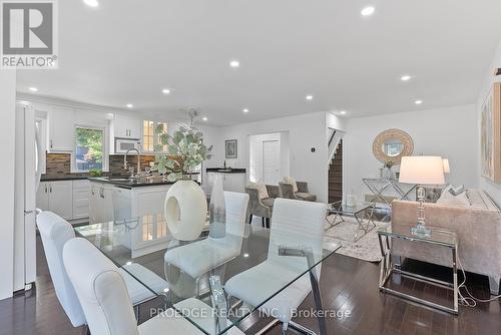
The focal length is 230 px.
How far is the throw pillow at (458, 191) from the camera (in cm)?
329.3
